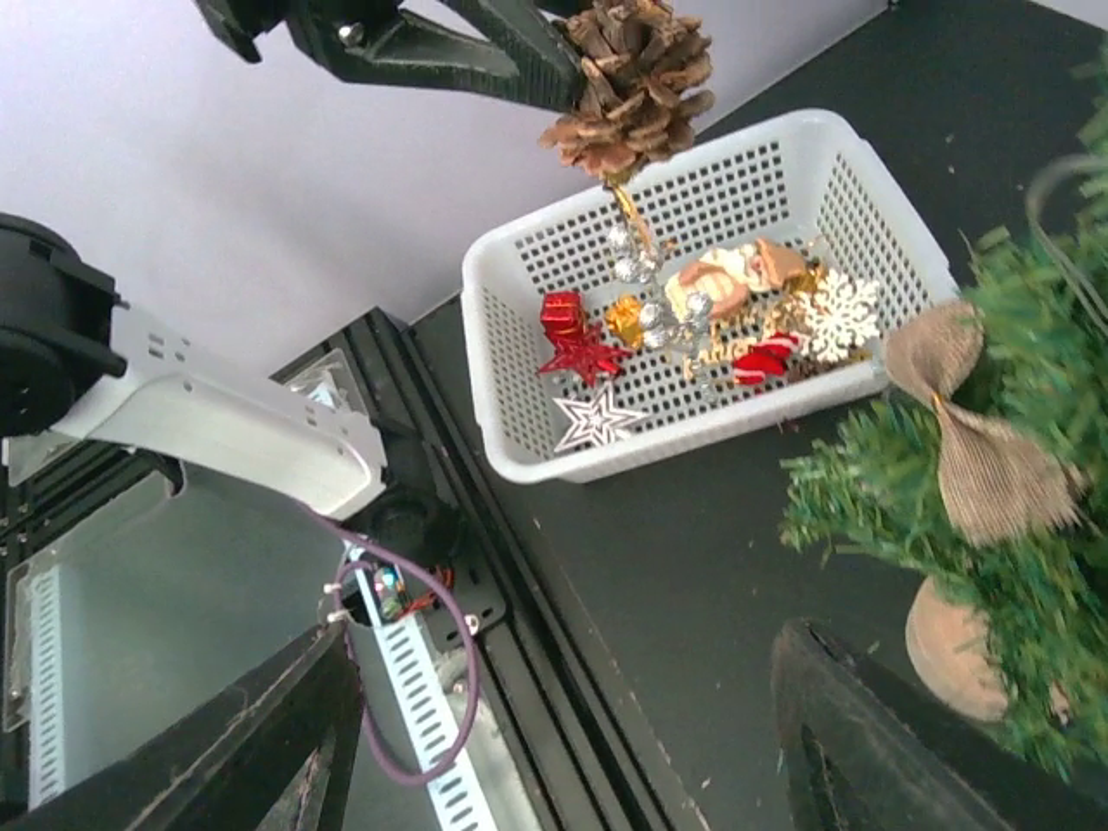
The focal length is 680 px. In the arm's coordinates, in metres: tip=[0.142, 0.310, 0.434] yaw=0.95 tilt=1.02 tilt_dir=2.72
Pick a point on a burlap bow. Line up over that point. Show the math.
Burlap bow: at (1006, 489)
Where the gripper would land: (763, 782)
Offset right in the image: about 0.104 m
Offset up in the image: about 0.071 m
Image right, in the arm's axes = (cos(yaw), sin(yaw)) = (cos(0.95), sin(0.95)) = (0.582, 0.813)
Image up, in the arm's axes = (-sin(yaw), cos(yaw)) = (-0.813, 0.582)
Move = offset right * image right + offset up * image up = 0.104 * (0.582, 0.813) + 0.071 * (-0.813, 0.582) = (0.003, 0.126) m
New position = tip + move = (0.142, 0.310) + (0.003, 0.126) = (0.145, 0.436) m
Length of the move = sqrt(0.003^2 + 0.126^2) = 0.126 m
Lined up before the move (within 0.02 m)? 0.126 >= 0.02, so no
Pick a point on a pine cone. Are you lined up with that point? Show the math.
Pine cone: at (644, 56)
Where the gripper would land: (763, 782)
Offset right in the image: about 0.021 m (measured in the arm's xy plane; from this camera angle, the point appears left of the landing spot)
Offset up in the image: about 0.128 m
Image right, in the arm's axes = (cos(yaw), sin(yaw)) = (cos(0.95), sin(0.95)) = (0.582, 0.813)
Image up, in the arm's axes = (-sin(yaw), cos(yaw)) = (-0.813, 0.582)
Move = offset right * image right + offset up * image up = 0.021 * (0.582, 0.813) + 0.128 * (-0.813, 0.582) = (-0.092, 0.092) m
New position = tip + move = (0.142, 0.310) + (-0.092, 0.092) = (0.050, 0.402) m
Length of the move = sqrt((-0.092)^2 + 0.092^2) = 0.130 m
Lined up (within 0.02 m)? 0.130 >= 0.02, so no
